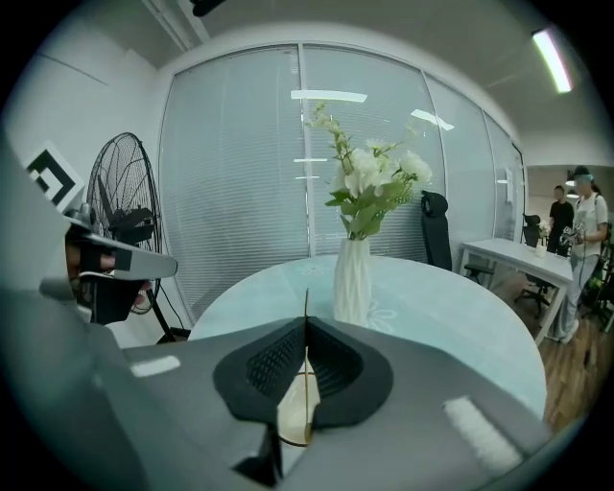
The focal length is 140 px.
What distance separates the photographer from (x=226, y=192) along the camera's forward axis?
782 millimetres

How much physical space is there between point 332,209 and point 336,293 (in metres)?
0.66

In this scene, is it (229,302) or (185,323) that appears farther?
(185,323)

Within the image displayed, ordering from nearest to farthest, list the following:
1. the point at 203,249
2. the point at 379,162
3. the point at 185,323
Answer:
the point at 379,162 < the point at 203,249 < the point at 185,323

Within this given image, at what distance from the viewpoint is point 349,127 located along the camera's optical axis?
72.3 centimetres

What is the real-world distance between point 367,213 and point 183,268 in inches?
48.12

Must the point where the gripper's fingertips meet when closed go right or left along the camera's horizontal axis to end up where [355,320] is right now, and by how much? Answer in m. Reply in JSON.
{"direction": "right", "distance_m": 0.095}

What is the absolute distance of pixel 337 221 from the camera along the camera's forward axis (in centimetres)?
85.1

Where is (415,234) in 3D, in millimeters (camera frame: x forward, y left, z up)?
(897, -780, 85)

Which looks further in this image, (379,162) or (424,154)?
(424,154)

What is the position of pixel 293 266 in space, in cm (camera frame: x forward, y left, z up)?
(73.0, 7.1, -10.1)

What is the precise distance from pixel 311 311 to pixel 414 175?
1.243ft

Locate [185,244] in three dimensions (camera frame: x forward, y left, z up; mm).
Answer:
(837, 843, 16)

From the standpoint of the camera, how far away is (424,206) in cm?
81.0

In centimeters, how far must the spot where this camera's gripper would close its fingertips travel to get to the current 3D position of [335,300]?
16.7

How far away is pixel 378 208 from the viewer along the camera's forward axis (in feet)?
0.62

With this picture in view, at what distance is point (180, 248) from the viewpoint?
84.2 centimetres

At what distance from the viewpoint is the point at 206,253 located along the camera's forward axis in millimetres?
860

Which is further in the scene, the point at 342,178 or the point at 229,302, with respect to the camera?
the point at 229,302

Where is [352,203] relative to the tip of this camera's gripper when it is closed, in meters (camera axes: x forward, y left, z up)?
(0.091, -0.072, 0.114)

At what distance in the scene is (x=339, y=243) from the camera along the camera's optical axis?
2.892 feet

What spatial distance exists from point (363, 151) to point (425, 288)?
19.85 inches

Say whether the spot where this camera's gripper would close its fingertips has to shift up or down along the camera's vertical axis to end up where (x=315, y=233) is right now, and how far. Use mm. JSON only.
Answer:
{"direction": "up", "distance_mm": 129}

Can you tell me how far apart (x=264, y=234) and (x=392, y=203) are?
0.77m

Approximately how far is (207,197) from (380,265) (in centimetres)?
107.0

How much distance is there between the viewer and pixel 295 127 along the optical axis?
71.5cm

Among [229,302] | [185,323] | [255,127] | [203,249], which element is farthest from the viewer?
[185,323]
